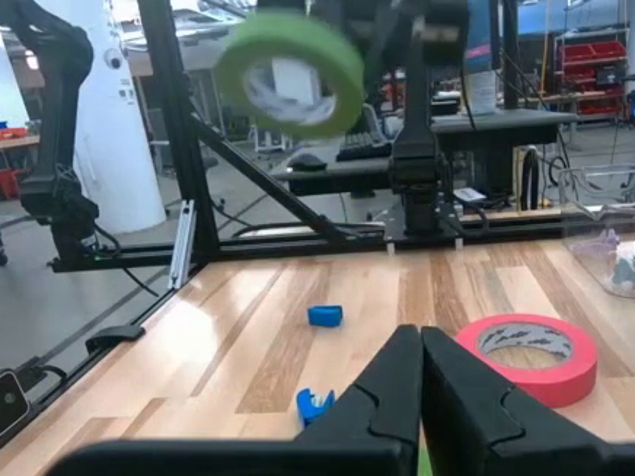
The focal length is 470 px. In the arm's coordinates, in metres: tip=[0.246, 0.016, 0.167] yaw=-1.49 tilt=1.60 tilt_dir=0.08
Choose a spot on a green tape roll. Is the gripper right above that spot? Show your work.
Green tape roll: at (318, 48)
Where the gripper would land: below the image
Offset right in the image ≈ -0.049 m
Offset up in the image ≈ 0.315 m
Image right, in the arm's axes = (cos(yaw), sin(yaw)) = (cos(-1.49), sin(-1.49)) = (0.081, -0.997)
Image up, in the arm's axes = (-sin(yaw), cos(yaw)) = (0.997, 0.081)
Move = offset right * image right + offset up * image up = -0.049 * (0.081, -0.997) + 0.315 * (0.997, 0.081) = (0.310, 0.074) m
New position = tip + move = (0.246, 0.016) + (0.310, 0.074) = (0.556, 0.090) m
Length of the move = sqrt(0.310^2 + 0.074^2) = 0.319 m
Lined up (within 0.02 m)? 0.319 >= 0.02, so no
